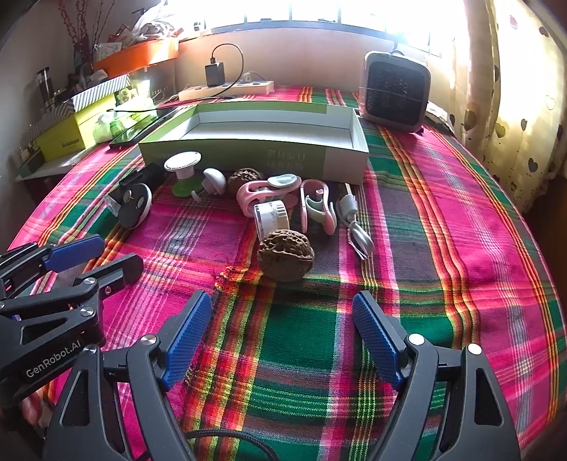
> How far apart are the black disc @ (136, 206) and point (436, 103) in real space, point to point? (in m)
About 0.788 metres
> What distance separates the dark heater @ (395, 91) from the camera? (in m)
About 0.273 metres
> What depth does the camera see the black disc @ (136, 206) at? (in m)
About 0.155 metres
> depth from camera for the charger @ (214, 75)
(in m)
About 0.462 metres
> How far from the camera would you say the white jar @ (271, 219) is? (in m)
About 0.135 metres
